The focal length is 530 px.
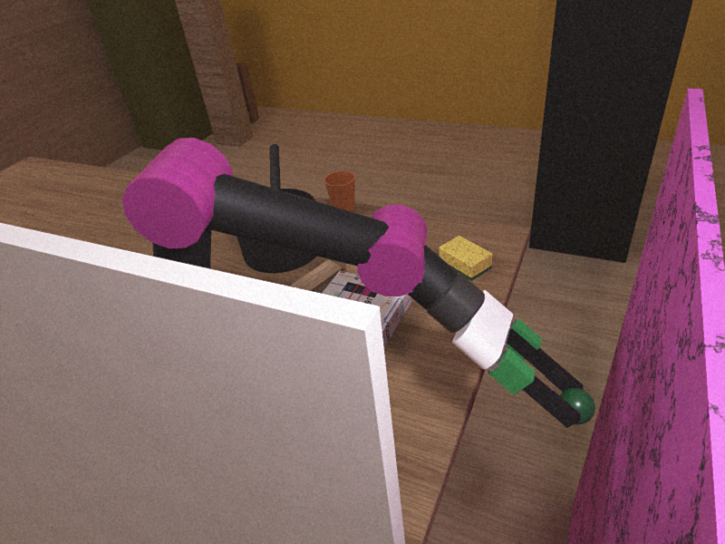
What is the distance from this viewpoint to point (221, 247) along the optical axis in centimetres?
112.1

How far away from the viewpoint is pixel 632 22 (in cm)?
183.6

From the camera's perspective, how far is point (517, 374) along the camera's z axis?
0.55 m

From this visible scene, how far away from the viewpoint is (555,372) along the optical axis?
1.965 ft

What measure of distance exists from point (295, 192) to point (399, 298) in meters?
0.36

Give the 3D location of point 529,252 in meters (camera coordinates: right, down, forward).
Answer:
(0.807, -0.094, 2.533)

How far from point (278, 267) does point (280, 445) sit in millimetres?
635

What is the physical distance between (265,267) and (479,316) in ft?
1.83

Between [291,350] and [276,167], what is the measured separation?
0.89 metres

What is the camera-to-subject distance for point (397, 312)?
864mm

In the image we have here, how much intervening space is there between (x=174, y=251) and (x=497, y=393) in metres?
1.62

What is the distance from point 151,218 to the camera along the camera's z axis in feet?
1.49

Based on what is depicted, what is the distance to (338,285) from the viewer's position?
3.027ft

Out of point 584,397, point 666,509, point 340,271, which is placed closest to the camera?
point 666,509

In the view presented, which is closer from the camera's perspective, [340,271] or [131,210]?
[131,210]

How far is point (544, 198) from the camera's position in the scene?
2.37m

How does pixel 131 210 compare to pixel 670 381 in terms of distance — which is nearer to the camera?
pixel 131 210

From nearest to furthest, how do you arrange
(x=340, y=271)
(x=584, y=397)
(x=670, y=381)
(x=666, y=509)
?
(x=666, y=509)
(x=670, y=381)
(x=584, y=397)
(x=340, y=271)

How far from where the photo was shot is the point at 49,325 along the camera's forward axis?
0.46m

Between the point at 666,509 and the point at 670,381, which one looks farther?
the point at 670,381

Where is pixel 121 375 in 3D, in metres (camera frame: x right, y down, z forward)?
(-0.209, 0.090, 0.456)

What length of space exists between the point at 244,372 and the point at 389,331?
19.66 inches

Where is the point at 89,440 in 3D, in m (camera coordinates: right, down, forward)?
(-0.317, 0.195, 0.608)
